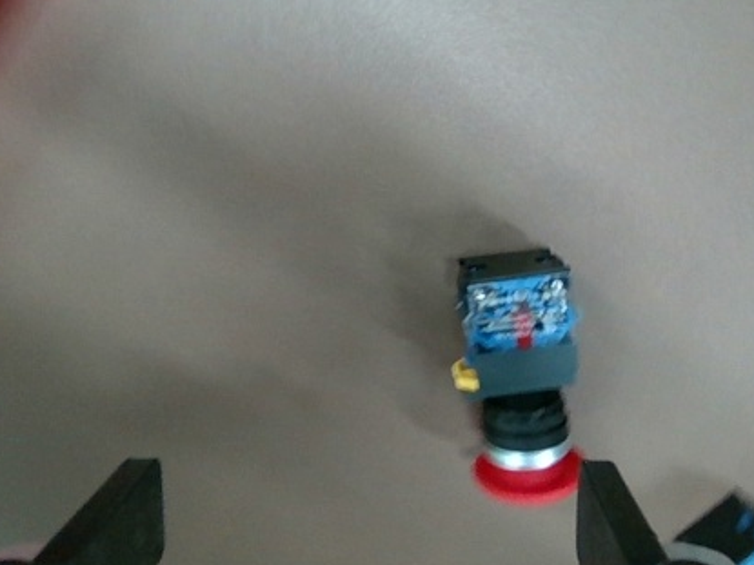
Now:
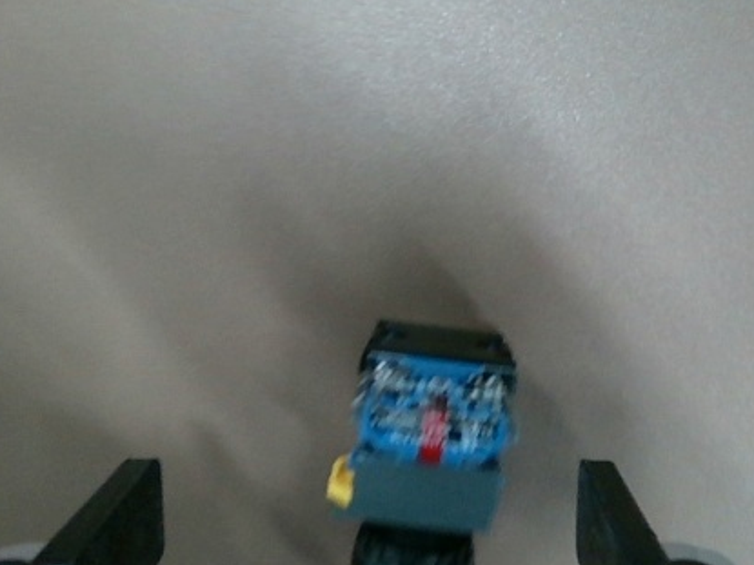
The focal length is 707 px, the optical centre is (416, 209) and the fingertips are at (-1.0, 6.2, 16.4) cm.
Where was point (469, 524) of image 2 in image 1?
[559, 382]
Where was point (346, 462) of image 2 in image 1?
[464, 362]
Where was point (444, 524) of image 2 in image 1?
[542, 386]
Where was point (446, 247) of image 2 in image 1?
[495, 197]
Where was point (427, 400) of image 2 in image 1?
[515, 307]
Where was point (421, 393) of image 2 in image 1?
[510, 304]
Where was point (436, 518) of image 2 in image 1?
[536, 384]
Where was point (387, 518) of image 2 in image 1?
[504, 392]
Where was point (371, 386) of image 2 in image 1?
[476, 308]
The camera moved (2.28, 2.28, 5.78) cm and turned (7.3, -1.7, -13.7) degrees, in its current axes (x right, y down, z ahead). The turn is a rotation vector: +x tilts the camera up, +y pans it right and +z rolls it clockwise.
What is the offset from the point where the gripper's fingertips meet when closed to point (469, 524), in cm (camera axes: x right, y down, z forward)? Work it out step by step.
In image 1: (559, 382)
Lens distortion: small
Without the rotation = (559, 382) rotated by (-7.3, 1.7, 13.7) degrees = (529, 515)
Shift in x = 529 - 469 = 60 px
Pixels from centre = 529 - 416 = 113 px
Depth = (focal length · move right - pixels from centre · move ahead) / shift = (707 · 2.28 - 113 · 5.78) / 60 = (1611.96 - 653.14) / 60 = 958.82 / 60 = 16.0 cm
Right of the camera = (x - centre x) · depth / focal length = (469 - 416) · 16.0 / 707 = 1.2 cm
Down from the camera = (y - centre y) · depth / focal length = (524 - 209) · 16.0 / 707 = 7.1 cm
From the fingertips = (right, down, depth) - fingertips = (1.2, 7.1, 16.0) - (-1.0, 6.2, 16.4) = (2.2, 0.9, -0.4) cm
Would closing now pinch that exact spot? maybe
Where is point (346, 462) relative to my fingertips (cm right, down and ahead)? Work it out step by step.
In image 1: (464, 362)
Lens distortion: small
Without the rotation = (464, 362) rotated by (-7.3, 1.7, 13.7) degrees = (437, 469)
Shift in x = 437 - 346 = 91 px
Pixels from centre = 437 - 416 = 21 px
Depth = (focal length · move right - pixels from centre · move ahead) / shift = (707 · 2.28 - 21 · 5.78) / 91 = (1611.96 - 121.38) / 91 = 1490.58 / 91 = 16.4 cm
Right of the camera = (x - centre x) · depth / focal length = (346 - 416) · 16.4 / 707 = -1.6 cm
Down from the camera = (y - centre y) · depth / focal length = (462 - 209) · 16.4 / 707 = 5.9 cm
From the fingertips = (right, down, depth) - fingertips = (-1.6, 5.9, 16.4) - (-1.0, 6.2, 16.4) = (-0.6, -0.3, 0.0) cm
Would closing now pinch that exact spot? yes
